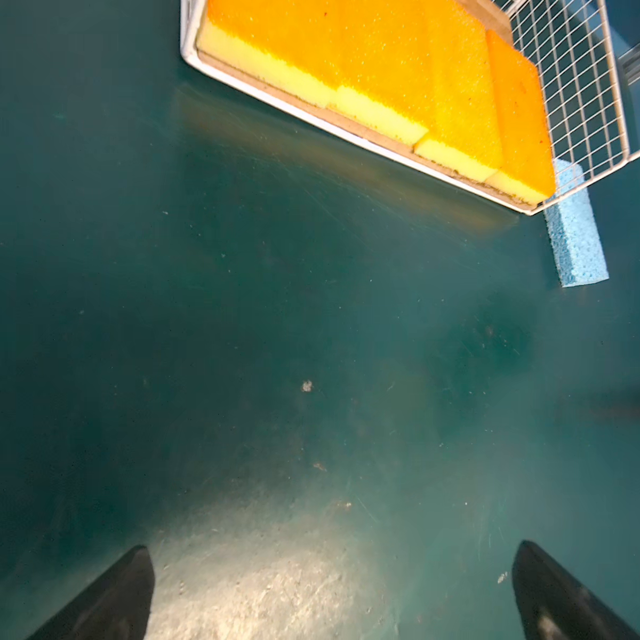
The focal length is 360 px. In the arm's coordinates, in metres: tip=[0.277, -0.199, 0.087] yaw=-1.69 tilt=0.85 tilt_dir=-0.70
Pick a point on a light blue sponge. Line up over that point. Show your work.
Light blue sponge: at (573, 232)
Spot straight below the gripper: (238, 510)
Offset right in the image ≈ 0.304 m
Offset up in the image ≈ 0.203 m
Image right, in the arm's axes = (cos(yaw), sin(yaw)) = (cos(-1.69), sin(-1.69)) = (-0.119, -0.993)
Image up, in the arm's axes = (-sin(yaw), cos(yaw)) = (0.993, -0.119)
Move = offset right × image right + offset up × image up = 0.304 × (-0.119, -0.993) + 0.203 × (0.993, -0.119) = (0.165, -0.326) m
New position = tip + move = (0.277, -0.199) + (0.165, -0.326) = (0.442, -0.525) m
Distance to move = √(0.165² + (-0.326)²) = 0.365 m
Already lined up (within 0.02 m)? 0.365 ≥ 0.02, so no
